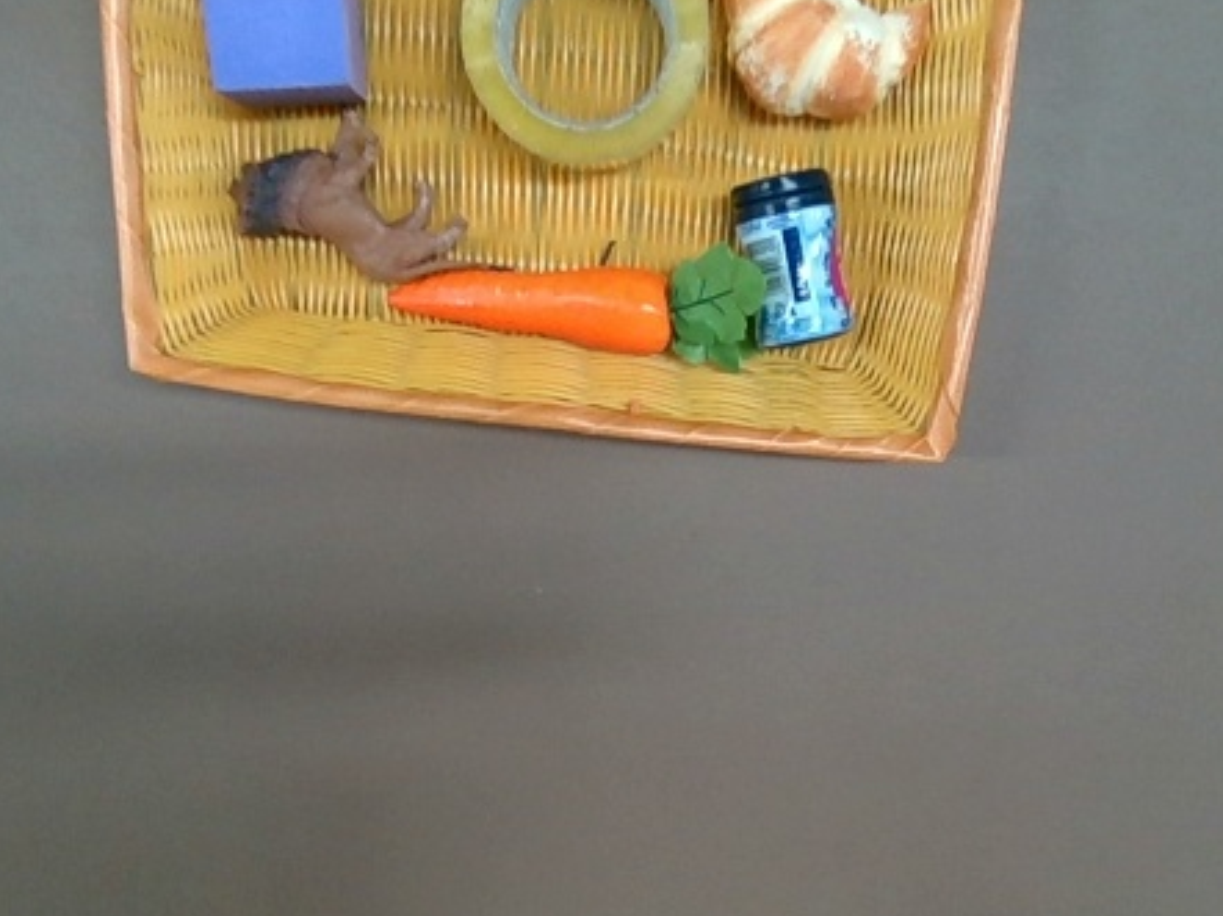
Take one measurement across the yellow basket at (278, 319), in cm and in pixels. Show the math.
Physical span ≈ 39.5 cm
Edges: (114, 178), (997, 178)
Span in the image = 997 − 114 = 883 px
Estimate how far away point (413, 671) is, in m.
0.582
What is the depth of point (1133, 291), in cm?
55.4
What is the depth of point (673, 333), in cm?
53.8
